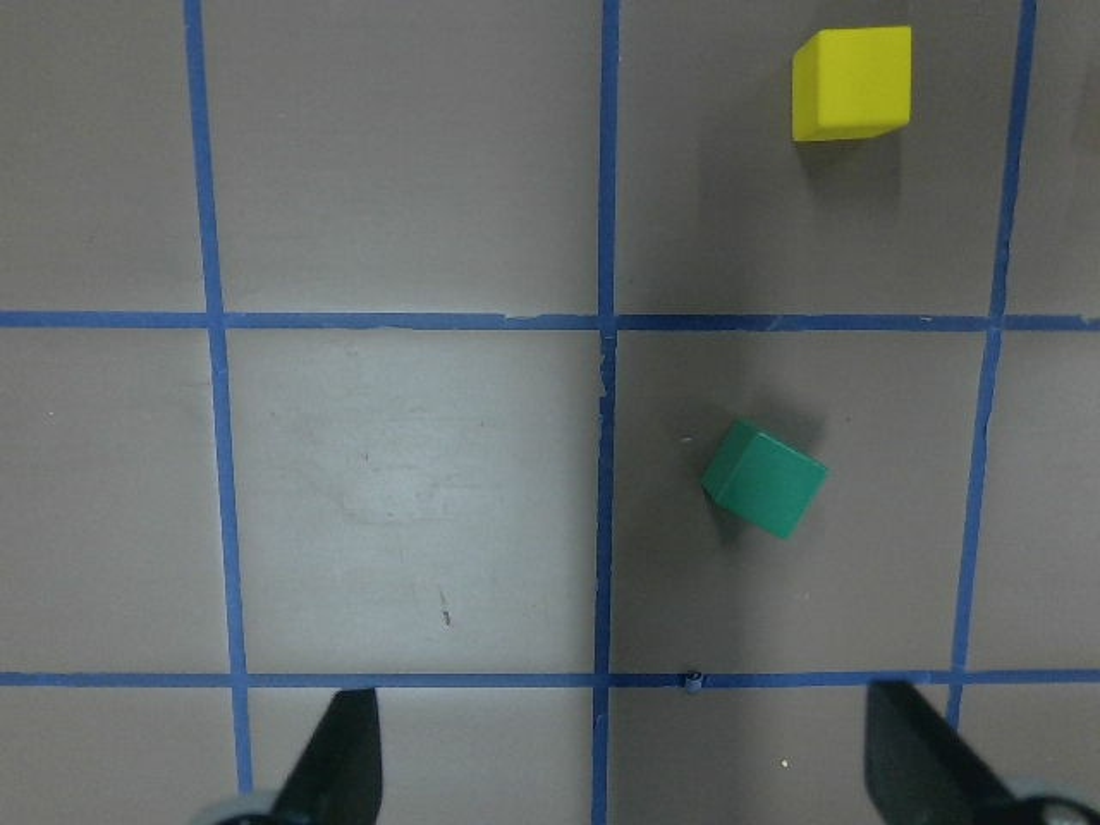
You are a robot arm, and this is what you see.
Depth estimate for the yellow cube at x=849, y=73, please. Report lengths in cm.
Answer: 41.9 cm
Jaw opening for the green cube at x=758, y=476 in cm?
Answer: 6.1 cm
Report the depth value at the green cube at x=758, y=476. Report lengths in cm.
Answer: 45.4 cm
